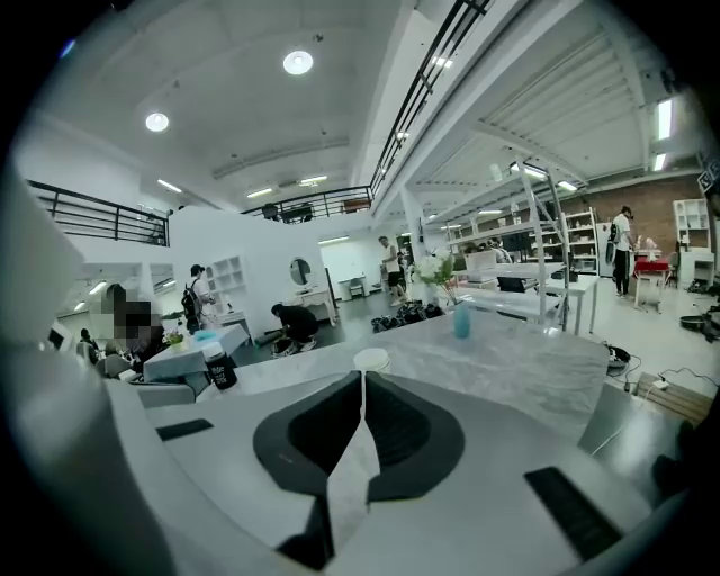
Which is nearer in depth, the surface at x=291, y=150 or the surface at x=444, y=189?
The surface at x=444, y=189.
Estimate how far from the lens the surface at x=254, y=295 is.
Roughly 3.31 metres.
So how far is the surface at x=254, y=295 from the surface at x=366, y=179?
Roughly 5.58 metres.
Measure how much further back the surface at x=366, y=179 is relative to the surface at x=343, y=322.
Roughly 2.24 metres.
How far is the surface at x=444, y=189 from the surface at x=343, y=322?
Roughly 3.81 metres.
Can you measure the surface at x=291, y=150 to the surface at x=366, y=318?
Roughly 6.48 metres.
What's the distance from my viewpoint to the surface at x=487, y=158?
Roughly 2.22 metres.
